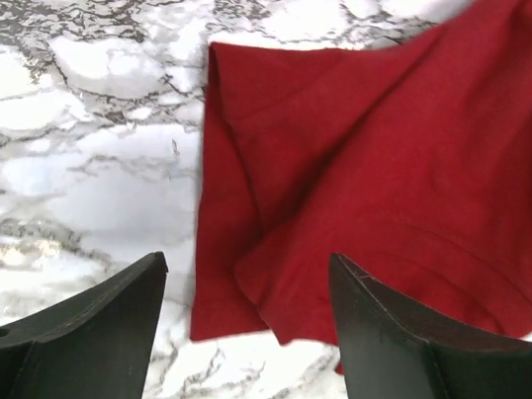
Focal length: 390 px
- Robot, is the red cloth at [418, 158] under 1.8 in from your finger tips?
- No
